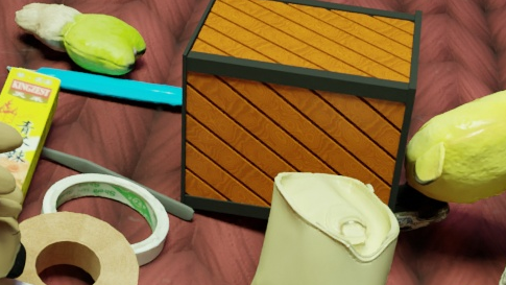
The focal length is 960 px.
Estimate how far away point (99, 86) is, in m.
0.859
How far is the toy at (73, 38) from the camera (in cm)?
88.4
